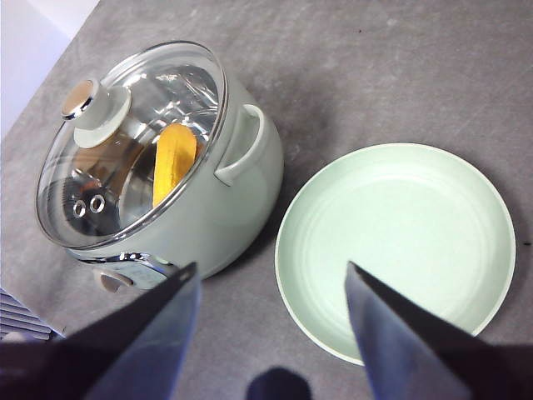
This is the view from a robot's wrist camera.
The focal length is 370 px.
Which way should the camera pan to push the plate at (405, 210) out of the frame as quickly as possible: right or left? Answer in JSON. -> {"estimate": "left"}
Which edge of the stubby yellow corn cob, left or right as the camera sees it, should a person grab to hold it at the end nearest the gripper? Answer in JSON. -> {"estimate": "right"}
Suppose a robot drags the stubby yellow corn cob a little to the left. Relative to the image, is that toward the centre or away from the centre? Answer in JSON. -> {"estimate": "away from the centre"}
